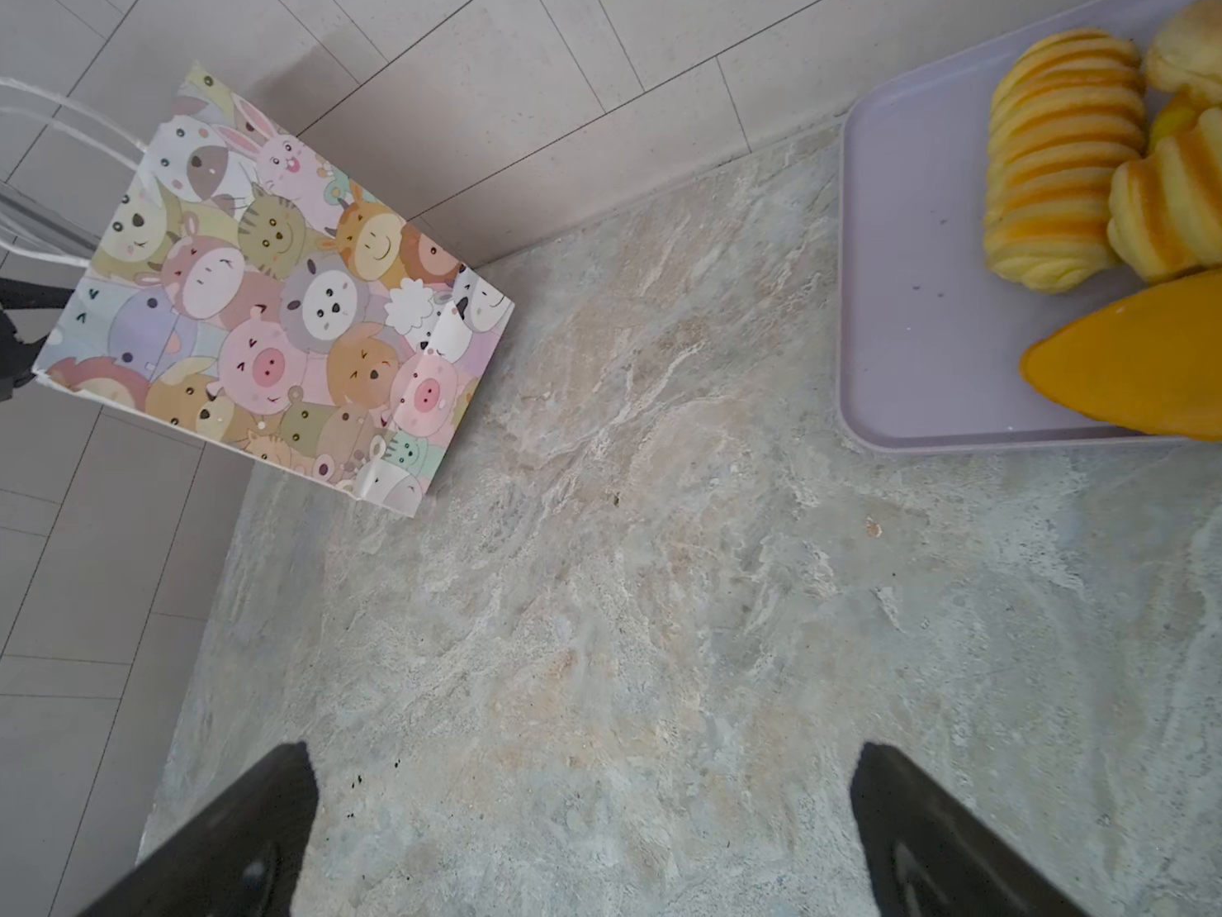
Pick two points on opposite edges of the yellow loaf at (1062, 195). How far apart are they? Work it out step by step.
Actual size: about 14.4 cm
Edges: (1057, 291), (1072, 31)
Size in the image = sqrt((1072 - 1057)^2 + (291 - 31)^2) = 260 px
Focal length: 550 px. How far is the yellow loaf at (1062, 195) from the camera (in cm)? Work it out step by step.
Depth = focal length * actual size / size in the image = 550 * 14.4 / 260 = 30.5 cm
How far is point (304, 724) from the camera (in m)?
0.544
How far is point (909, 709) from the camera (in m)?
0.285
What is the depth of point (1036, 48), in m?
0.326
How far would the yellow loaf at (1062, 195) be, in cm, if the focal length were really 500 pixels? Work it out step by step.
Depth = focal length * actual size / size in the image = 500 * 14.4 / 260 = 27.7 cm
